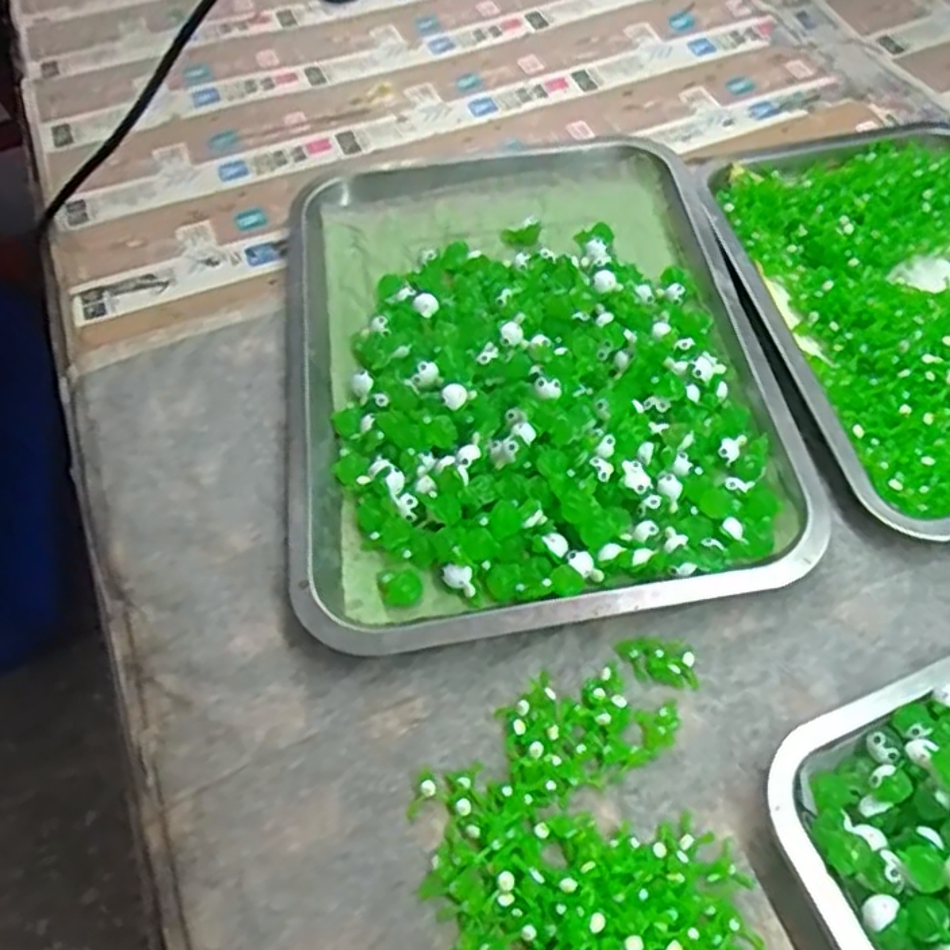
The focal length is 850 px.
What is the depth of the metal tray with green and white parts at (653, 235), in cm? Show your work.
Edges: (285, 486), (825, 490)
True span: about 31.0 cm
Apparent span = sqrt((825 - 285)^2 + (490 - 486)^2) = 540 px
Depth = focal length * true span / apparent span = 850 * 31.0 / 540 = 48.8 cm
